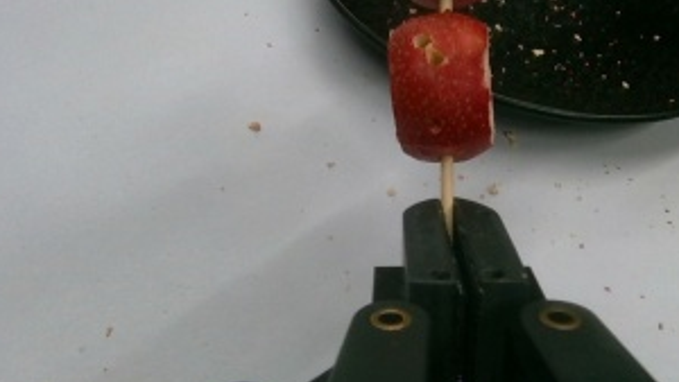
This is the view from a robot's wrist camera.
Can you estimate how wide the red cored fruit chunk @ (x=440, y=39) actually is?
1.8 cm
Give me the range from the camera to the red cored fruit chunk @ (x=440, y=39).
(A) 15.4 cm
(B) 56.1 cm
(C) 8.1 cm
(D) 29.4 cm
C
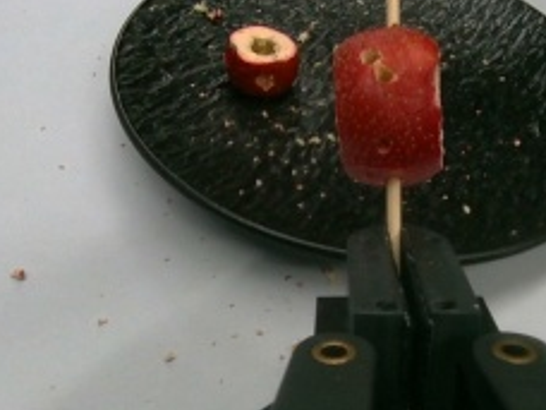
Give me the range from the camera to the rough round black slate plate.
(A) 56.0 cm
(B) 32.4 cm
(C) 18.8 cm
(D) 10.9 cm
C
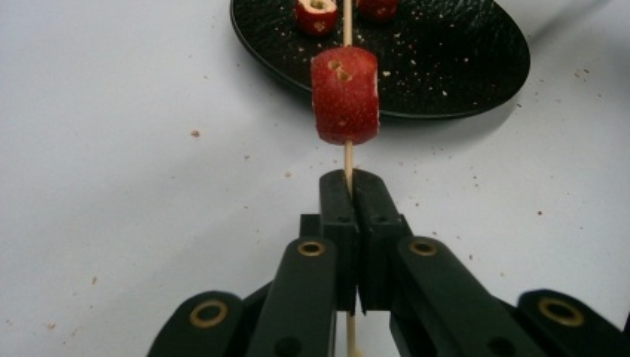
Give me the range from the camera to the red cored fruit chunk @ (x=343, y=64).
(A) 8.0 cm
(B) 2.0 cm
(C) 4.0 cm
A
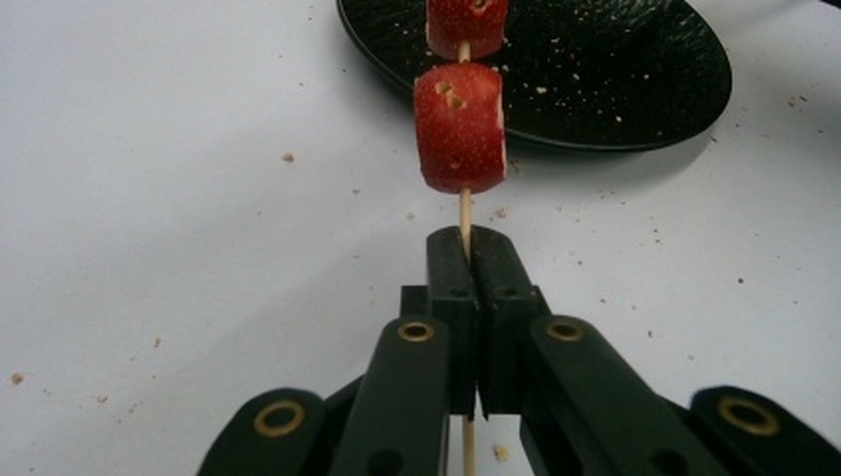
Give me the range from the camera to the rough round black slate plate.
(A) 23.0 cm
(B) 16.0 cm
A
